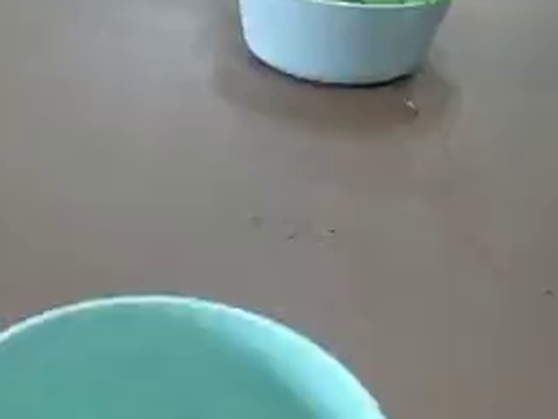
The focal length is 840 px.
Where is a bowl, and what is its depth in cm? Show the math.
Position in the image: (315, 40)
Edge pixels: (238, 11), (428, 49)
Size in the image = √((428 - 238)² + (49 - 11)²) = 194 px
Real size ≈ 10.0 cm
Distance from the camera = focal length × real size / size in the image = 840 × 10.0 / 194 = 43.3 cm
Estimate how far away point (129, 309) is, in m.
0.152
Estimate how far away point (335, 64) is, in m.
0.421
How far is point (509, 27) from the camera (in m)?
0.518
